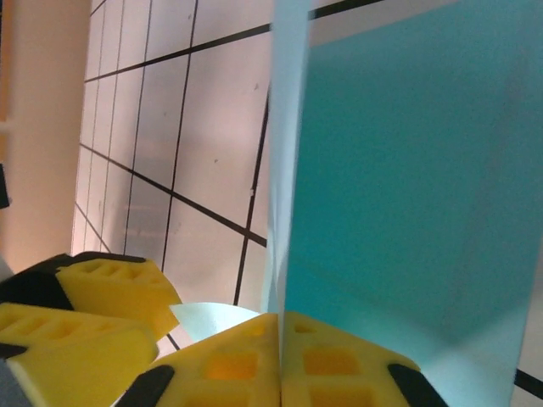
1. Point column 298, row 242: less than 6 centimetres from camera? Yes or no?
no
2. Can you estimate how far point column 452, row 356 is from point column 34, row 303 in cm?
about 17.4 centimetres
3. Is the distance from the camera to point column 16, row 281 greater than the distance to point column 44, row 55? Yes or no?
no
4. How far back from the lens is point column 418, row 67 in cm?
about 10.1 centimetres
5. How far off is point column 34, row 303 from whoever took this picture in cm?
about 15.6 centimetres
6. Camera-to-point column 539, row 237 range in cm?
about 7.7 centimetres
